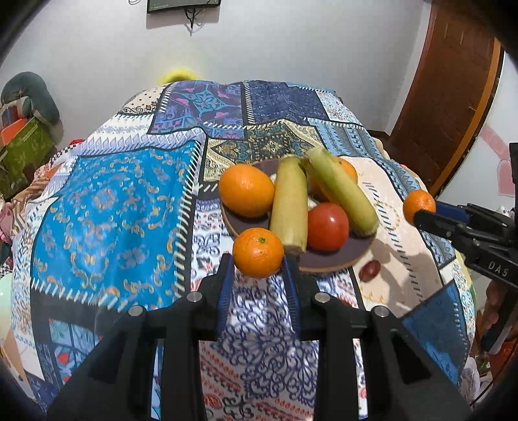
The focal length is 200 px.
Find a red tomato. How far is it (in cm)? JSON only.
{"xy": [328, 227], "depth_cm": 17.6}
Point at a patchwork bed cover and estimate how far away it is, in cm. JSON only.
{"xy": [113, 201], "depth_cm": 19.1}
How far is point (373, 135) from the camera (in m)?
1.827
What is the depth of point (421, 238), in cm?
23.9
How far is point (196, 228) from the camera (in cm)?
20.3
